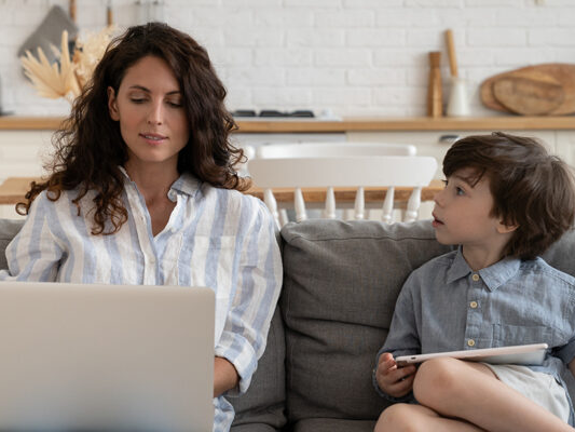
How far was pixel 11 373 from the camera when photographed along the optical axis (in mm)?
1283

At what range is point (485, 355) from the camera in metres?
1.47

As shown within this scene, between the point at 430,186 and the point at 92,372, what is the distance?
167 centimetres

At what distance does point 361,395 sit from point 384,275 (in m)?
0.25

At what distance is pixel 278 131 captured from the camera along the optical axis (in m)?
3.91

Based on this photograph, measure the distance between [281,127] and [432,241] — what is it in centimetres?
216

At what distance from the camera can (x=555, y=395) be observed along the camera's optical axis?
62.2 inches

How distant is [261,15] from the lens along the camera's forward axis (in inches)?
176

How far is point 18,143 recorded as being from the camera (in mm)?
4011

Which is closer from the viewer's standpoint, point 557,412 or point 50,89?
point 557,412

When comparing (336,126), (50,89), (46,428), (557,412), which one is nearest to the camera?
(46,428)

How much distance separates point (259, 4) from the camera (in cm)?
446

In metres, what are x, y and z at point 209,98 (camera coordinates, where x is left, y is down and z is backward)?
(0.15, -0.23, -1.73)

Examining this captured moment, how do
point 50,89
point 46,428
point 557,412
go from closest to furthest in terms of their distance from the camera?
point 46,428
point 557,412
point 50,89

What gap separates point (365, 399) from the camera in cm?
175

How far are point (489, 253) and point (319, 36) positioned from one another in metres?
2.96

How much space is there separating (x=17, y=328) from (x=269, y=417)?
0.66 m

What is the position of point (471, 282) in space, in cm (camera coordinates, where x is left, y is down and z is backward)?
(-36, 13, -168)

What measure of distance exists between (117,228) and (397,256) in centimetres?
57

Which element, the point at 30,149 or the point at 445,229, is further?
the point at 30,149

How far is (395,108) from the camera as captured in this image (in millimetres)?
4530

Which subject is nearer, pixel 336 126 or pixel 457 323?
pixel 457 323

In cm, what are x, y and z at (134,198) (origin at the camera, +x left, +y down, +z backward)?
(31, -4, -174)
